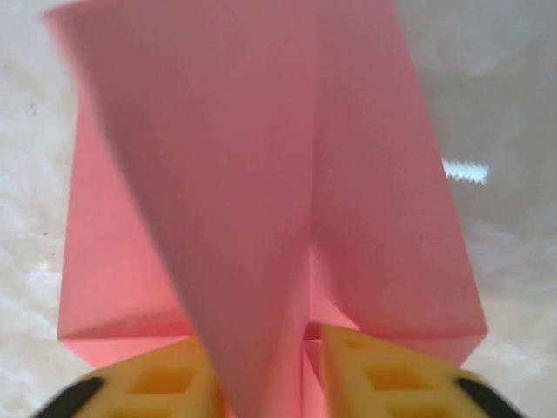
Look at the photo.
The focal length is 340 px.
From the end effector fingertips to the paper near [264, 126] it is 0.059 metres.
